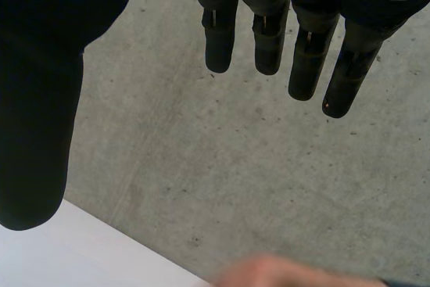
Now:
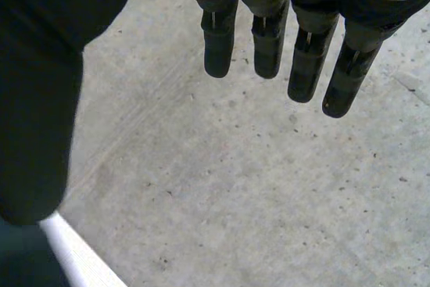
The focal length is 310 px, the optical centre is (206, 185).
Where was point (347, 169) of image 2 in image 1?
[309, 137]
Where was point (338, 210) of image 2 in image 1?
[310, 170]
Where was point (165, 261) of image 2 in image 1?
[196, 239]
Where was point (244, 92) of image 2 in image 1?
[217, 101]
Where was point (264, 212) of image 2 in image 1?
[256, 186]
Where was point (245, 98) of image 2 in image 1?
[219, 105]
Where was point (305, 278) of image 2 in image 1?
[298, 225]
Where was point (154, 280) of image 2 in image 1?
[192, 254]
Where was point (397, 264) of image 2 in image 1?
[363, 197]
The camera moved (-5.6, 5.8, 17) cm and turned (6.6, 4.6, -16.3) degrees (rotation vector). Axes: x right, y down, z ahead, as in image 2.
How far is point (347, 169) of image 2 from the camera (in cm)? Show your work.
In image 1: (309, 137)
Lens distortion: small
With the camera's turn undone = (309, 137) rotated by (-6.6, -4.6, 16.3) degrees = (286, 200)
Shift in x = 286 − 347 = -61 px
Pixels from centre = 286 − 206 = 80 px
Depth = (focal length × move right − pixels from centre × move ahead) ÷ shift = (310 × (-5.6) − 80 × 17) ÷ (-61) = (-1736 − 1360) ÷ (-61) = -3096 ÷ (-61) = 50.8 cm
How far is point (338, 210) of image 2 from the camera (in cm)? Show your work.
In image 1: (310, 170)
Lens distortion: small
With the camera's turn undone = (310, 170) rotated by (-6.6, -4.6, 16.3) degrees = (279, 231)
Shift in x = 279 − 338 = -59 px
Pixels from centre = 279 − 206 = 73 px
Depth = (focal length × move right − pixels from centre × move ahead) ÷ shift = (310 × (-5.6) − 73 × 17) ÷ (-59) = (-1736 − 1241) ÷ (-59) = -2977 ÷ (-59) = 50.5 cm
